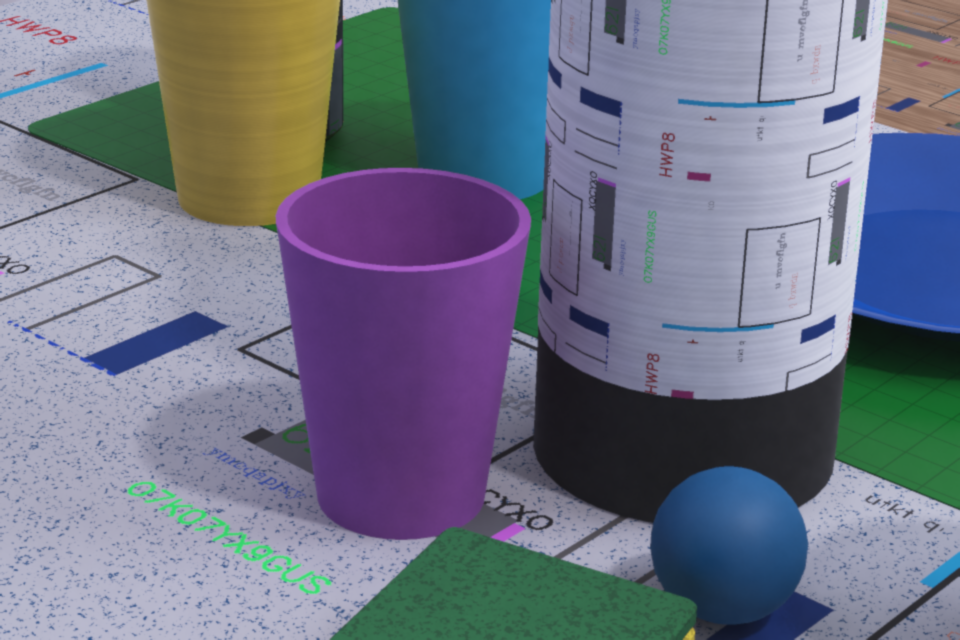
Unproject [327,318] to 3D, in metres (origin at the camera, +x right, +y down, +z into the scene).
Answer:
(-0.039, 0.000, 0.547)

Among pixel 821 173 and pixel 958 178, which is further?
pixel 958 178

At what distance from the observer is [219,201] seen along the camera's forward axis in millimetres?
755

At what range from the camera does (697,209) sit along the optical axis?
1.788 ft

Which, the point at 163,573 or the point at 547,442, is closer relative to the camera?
the point at 163,573

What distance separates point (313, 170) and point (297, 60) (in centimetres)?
4.8

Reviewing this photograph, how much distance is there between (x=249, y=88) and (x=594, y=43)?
218 mm

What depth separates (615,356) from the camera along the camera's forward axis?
1.876 ft

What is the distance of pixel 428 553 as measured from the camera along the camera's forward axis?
52.8 centimetres

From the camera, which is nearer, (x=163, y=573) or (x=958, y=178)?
(x=163, y=573)

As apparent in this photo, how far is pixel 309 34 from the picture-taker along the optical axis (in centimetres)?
73.1

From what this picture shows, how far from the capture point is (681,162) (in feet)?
1.773

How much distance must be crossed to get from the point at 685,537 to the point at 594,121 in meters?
0.109

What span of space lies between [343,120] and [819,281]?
0.329 metres

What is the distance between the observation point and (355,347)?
54.7 cm

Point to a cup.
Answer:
(402, 340)

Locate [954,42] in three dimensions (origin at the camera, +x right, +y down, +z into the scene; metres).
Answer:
(0.741, -0.434, 3.345)

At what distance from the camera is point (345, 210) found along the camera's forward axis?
58.7 cm
